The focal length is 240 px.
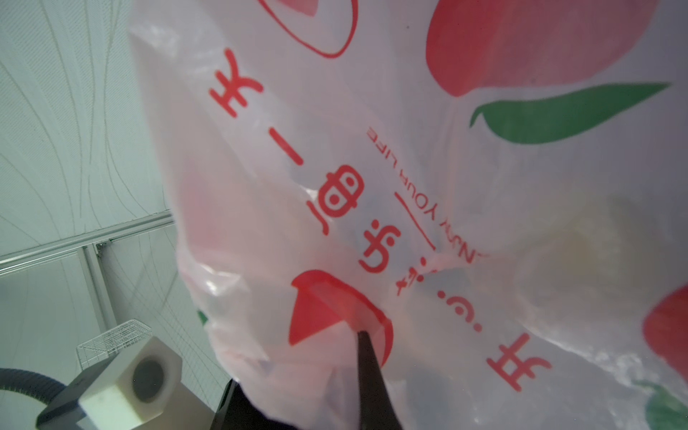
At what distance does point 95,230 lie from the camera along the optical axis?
600mm

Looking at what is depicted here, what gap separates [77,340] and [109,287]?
113 mm

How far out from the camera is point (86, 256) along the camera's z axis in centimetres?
58.7

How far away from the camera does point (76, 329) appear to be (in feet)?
1.731

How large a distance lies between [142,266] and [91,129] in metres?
0.359

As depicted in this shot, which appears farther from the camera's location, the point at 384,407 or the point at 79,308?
the point at 79,308

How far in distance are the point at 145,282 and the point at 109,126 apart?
0.384 m

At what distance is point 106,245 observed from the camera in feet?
2.048

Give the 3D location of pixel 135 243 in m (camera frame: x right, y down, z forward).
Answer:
(-0.595, 0.089, 0.653)

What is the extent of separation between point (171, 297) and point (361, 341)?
0.767m

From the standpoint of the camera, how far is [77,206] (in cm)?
52.8

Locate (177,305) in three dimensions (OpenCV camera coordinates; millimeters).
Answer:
(-470, 244, 641)

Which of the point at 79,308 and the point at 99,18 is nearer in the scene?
the point at 99,18

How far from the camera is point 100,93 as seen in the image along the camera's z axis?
404mm

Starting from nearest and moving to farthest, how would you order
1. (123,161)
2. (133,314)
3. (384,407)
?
1. (384,407)
2. (123,161)
3. (133,314)

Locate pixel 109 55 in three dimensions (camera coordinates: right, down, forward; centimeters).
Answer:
(-38.2, -22.4, 37.4)

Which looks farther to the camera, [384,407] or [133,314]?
[133,314]

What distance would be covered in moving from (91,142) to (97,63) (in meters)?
0.154

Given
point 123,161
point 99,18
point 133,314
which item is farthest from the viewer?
point 133,314

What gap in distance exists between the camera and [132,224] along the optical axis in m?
0.640

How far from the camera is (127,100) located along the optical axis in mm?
434

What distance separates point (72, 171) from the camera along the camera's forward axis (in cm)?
46.8

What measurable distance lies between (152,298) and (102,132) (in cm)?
39.8
